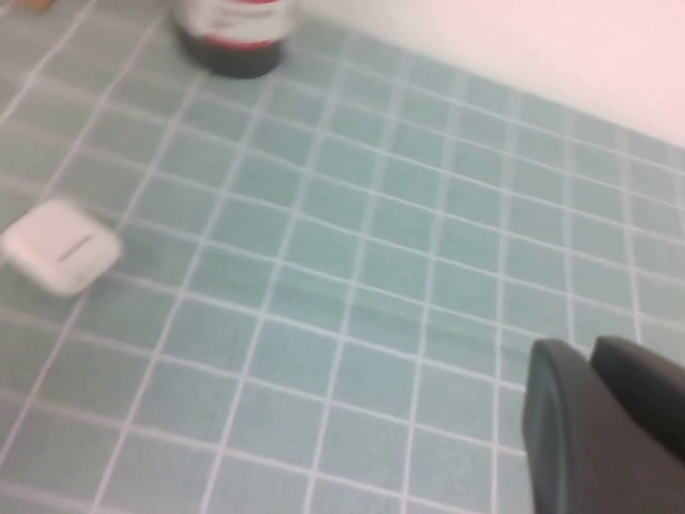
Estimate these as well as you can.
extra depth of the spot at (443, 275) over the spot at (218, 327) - 6.1 cm
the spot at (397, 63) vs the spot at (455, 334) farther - the spot at (397, 63)
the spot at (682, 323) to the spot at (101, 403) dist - 38.1 cm
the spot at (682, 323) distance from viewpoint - 45.2 cm
